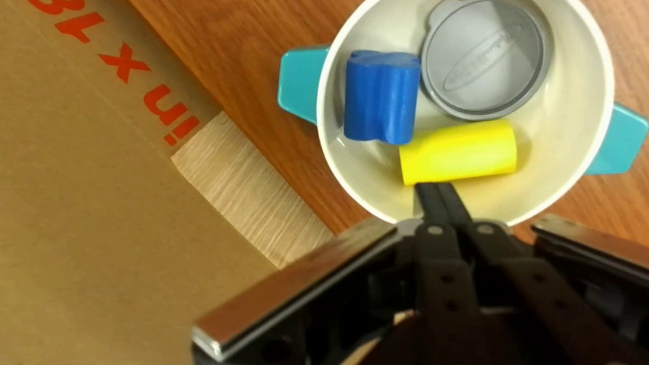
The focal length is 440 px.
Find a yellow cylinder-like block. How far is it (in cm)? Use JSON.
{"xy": [460, 152], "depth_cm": 23.2}
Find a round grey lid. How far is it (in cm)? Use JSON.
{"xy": [487, 57], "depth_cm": 23.5}
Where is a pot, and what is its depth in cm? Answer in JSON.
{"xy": [585, 106], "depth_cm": 19.9}
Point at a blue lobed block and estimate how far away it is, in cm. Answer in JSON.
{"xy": [380, 100], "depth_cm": 21.3}
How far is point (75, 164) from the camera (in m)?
0.21
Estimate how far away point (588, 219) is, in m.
0.28
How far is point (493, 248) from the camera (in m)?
0.12
